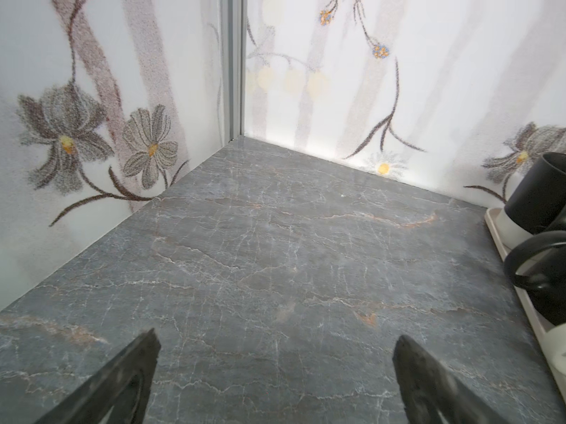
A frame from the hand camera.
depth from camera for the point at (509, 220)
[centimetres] Somewhere near 31.3 centimetres.
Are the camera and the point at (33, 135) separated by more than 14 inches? No
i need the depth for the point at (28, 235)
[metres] Close to 0.223 metres.
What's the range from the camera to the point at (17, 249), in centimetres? The depth is 21.8 centimetres.
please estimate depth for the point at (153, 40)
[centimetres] Close to 28.9 centimetres.
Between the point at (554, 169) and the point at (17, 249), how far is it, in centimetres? Roughly 55.2 centimetres in a straight line.
